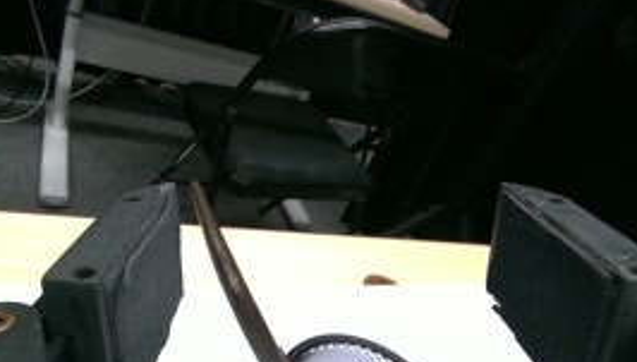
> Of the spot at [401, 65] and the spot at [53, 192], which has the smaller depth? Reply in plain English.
It looks like the spot at [401, 65] is nearer.
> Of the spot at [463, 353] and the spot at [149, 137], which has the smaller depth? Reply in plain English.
It looks like the spot at [463, 353] is nearer.
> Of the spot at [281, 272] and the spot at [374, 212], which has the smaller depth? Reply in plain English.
It looks like the spot at [281, 272] is nearer.
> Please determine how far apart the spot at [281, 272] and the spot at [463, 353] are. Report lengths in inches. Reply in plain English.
About 6.9 inches, straight-line.
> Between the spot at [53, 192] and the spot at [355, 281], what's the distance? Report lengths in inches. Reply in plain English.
42.6 inches
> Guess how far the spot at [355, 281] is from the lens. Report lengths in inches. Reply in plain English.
That's 19.7 inches.
